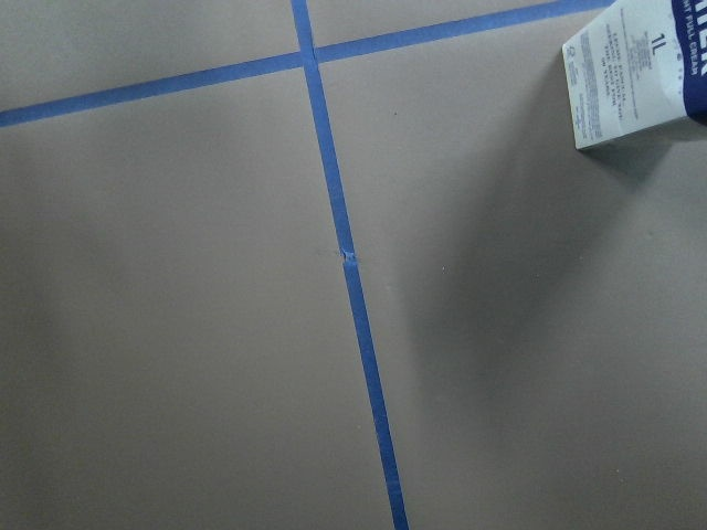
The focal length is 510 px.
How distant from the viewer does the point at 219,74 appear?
0.34 m

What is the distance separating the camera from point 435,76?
33.9 cm

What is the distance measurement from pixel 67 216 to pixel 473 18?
0.983 feet

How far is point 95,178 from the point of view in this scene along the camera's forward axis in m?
0.34

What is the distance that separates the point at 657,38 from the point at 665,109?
0.110 ft

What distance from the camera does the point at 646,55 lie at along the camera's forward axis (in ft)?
0.83

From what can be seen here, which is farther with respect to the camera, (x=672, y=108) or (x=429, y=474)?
(x=429, y=474)

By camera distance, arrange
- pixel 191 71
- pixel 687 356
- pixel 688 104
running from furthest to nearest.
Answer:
pixel 687 356 > pixel 191 71 > pixel 688 104

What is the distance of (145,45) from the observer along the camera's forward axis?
1.097 feet

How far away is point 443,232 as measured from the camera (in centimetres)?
35.0

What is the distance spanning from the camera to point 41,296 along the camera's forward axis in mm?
350

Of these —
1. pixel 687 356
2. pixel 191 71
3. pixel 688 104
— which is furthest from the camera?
pixel 687 356

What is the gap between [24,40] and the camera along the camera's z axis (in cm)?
33.3

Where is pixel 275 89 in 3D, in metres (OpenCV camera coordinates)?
(-0.052, -0.117, 0.339)

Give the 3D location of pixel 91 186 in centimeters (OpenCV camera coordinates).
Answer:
(-17.6, -5.5, 34.3)

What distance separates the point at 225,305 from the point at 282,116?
13.3cm

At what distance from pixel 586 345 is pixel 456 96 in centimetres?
19.3

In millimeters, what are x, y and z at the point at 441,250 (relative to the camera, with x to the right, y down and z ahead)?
(60, -12, 351)

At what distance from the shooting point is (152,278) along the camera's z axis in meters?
0.35

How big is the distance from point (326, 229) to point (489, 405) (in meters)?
0.17

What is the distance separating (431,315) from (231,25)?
9.18 inches

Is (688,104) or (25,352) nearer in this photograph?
(688,104)
